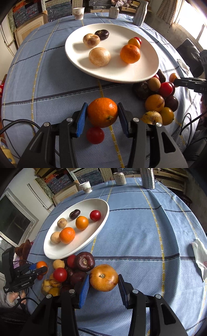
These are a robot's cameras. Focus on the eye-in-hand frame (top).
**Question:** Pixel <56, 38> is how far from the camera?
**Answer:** 23.4 cm, roughly.

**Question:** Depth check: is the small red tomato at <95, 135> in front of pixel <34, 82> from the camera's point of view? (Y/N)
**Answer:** Y

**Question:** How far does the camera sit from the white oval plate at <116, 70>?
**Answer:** It's roughly 16.8 cm from the lens.

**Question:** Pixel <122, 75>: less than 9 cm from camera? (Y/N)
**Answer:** N

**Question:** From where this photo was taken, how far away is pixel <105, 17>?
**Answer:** 39.5 cm from the camera.

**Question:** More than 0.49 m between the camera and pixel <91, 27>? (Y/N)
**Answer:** N

